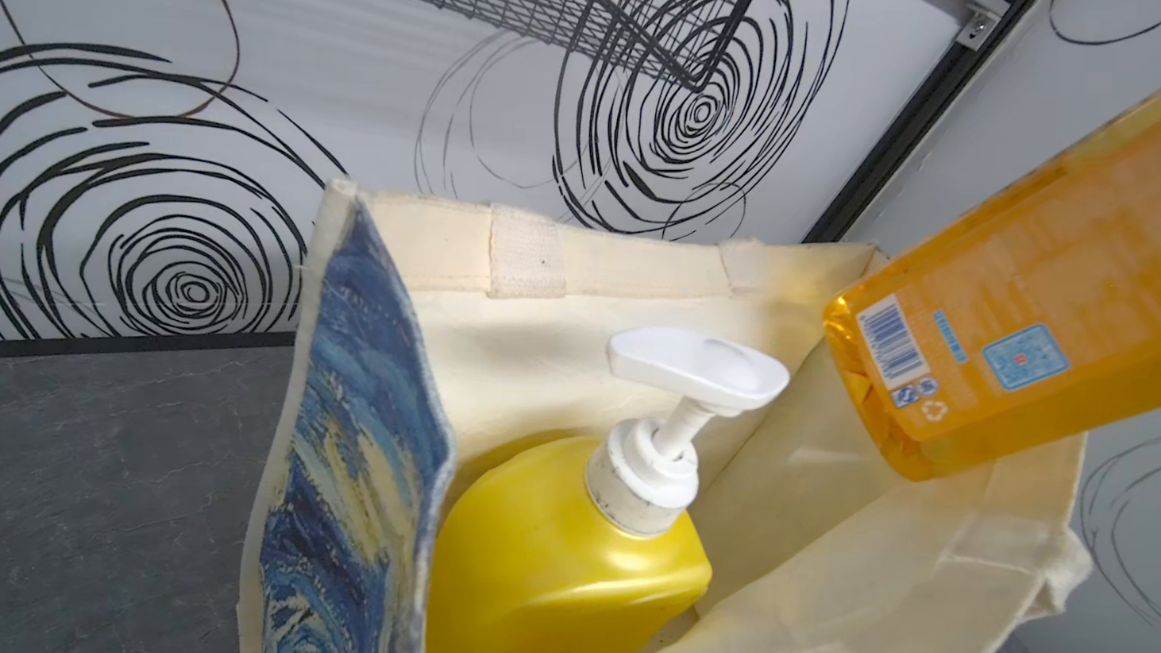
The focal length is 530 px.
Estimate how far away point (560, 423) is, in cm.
23.0
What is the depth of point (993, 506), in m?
0.20
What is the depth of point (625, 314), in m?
0.23
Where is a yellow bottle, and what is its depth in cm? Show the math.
Pixel: (572, 560)
Opposite edges: (494, 469), (659, 628)
Size in the image = sqrt((659 - 494)**2 + (628 - 469)**2) = 229 px
True size ~ 8.4 cm
Depth = focal length * true size / size in the image = 530 * 8.4 / 229 = 19.4 cm
